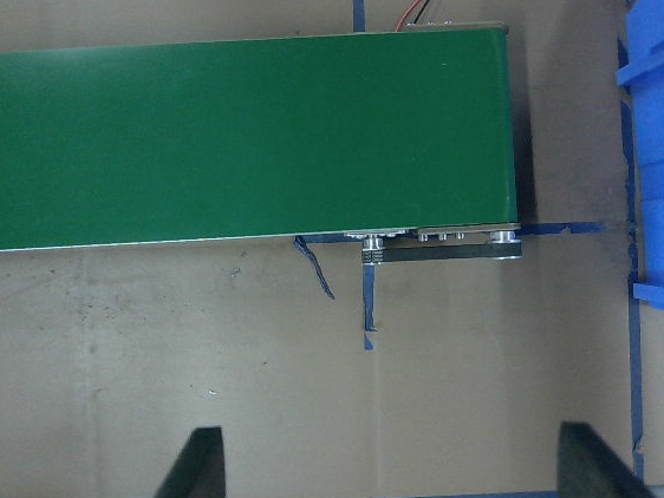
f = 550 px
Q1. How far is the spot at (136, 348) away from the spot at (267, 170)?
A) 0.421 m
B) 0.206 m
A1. B

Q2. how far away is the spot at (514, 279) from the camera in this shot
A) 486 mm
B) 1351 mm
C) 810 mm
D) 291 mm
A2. A

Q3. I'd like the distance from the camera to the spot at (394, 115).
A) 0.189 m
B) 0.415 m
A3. B

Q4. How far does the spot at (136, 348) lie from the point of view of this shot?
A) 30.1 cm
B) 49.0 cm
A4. B

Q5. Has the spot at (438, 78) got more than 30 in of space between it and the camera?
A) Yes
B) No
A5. B

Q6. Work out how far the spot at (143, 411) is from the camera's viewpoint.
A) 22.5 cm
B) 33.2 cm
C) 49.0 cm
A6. C

